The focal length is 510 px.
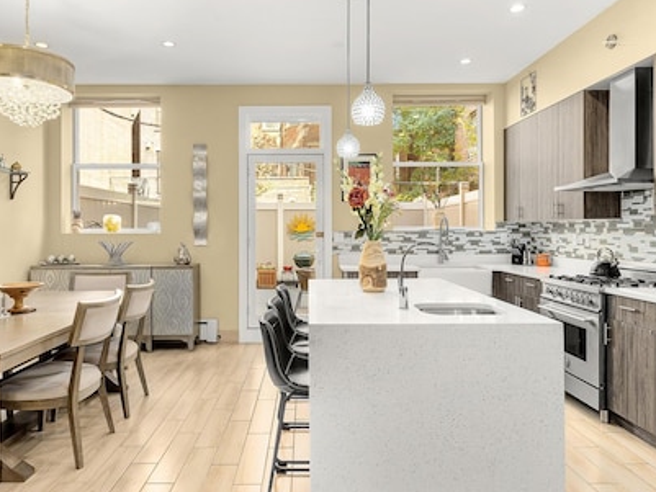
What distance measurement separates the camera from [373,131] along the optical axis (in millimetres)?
5786

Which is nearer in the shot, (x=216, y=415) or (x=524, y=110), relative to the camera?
(x=216, y=415)

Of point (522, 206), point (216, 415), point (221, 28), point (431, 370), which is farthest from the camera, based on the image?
point (522, 206)

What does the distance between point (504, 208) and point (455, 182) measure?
2.07 ft

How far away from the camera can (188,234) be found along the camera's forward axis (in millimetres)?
5759

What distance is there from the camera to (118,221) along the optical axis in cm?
581

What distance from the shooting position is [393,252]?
5.79 meters

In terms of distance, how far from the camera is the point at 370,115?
342 cm

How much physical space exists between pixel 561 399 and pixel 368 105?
6.98 feet

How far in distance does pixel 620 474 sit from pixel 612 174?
6.72ft

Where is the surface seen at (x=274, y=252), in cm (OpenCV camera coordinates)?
(-63, 7, 583)

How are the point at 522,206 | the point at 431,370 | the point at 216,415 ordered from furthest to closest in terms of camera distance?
the point at 522,206 > the point at 216,415 > the point at 431,370

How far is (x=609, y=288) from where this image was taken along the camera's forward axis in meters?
3.35

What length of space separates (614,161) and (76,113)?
18.1 feet

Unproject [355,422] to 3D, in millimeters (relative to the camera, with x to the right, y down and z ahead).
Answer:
(108, 700, 2036)

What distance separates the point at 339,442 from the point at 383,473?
214mm

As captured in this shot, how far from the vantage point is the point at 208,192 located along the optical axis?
5.75 meters

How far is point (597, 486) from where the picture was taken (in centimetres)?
259

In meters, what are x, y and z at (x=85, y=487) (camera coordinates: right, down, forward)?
(-1.20, 1.20, 2.50)

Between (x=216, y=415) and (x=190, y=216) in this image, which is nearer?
(x=216, y=415)

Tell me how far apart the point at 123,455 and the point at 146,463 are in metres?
0.19

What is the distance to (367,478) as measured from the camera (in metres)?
2.04

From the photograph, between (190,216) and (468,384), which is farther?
(190,216)
